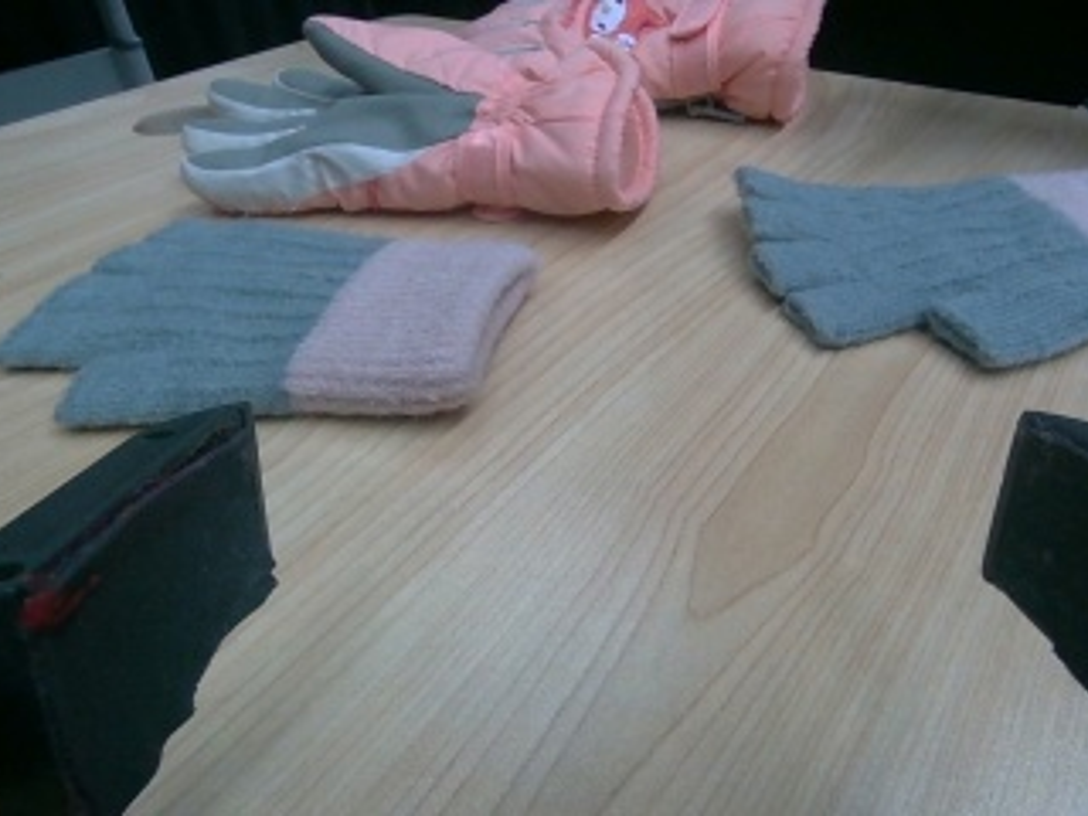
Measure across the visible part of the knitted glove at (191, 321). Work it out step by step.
Physical size ≈ 15.9 cm
Opposite edges: (14, 329), (516, 309)
Size in pixels = sqrt((516 - 14)^2 + (329 - 309)^2) = 502 px
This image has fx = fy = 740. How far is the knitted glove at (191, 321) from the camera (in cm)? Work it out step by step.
Depth = focal length * physical size / size in pixels = 740 * 15.9 / 502 = 23.4 cm
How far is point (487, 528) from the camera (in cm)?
16.9
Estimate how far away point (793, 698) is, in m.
0.135
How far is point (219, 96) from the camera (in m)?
0.333
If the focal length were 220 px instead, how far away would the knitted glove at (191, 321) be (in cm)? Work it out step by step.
Depth = focal length * physical size / size in pixels = 220 * 15.9 / 502 = 7.0 cm
